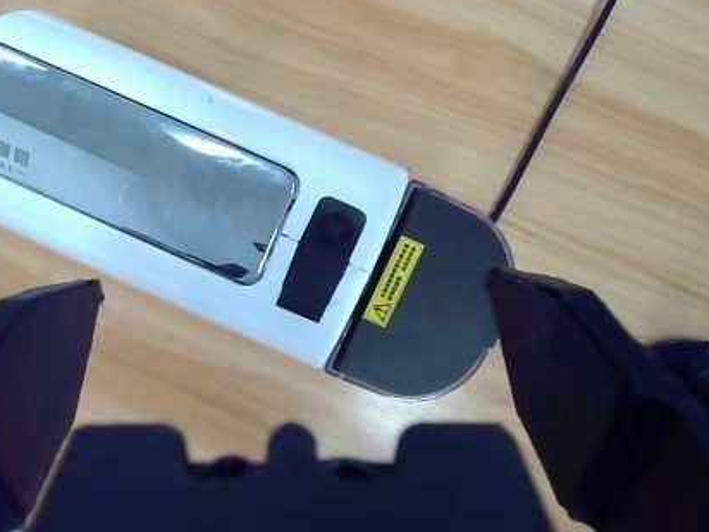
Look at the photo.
Question: am i right that the surface at <183, 128> is further from camera than the surface at <606, 503>
(yes/no)
Answer: yes

Question: What's the depth to the surface at <577, 360>? Tell me briefly.
Answer: I'd estimate 90 millimetres.

Question: Which of the surface at <181, 240> and the surface at <332, 42> is the camera farther from? Tell me briefly.
Answer: The surface at <332, 42> is further away.

Question: how far away is the surface at <332, 42> from the surface at <181, 240>
Tell me briefly.
Answer: It comes to 282 millimetres.

Question: 1000 millimetres: is the surface at <303, 37> farther than that from the camera? (yes/no)
Answer: no

Question: Measure how far the surface at <183, 128> and the surface at <577, 360> are from each other. Tell me briefly.
Answer: Close to 171 millimetres.

Question: What's the 3D distance the surface at <386, 403> to the surface at <303, 37>? Tell me briefly.
Answer: Estimated: 305 millimetres.

Question: Let me know the depth of the surface at <386, 403>. Tell me briefly.
Answer: Depth: 423 millimetres.

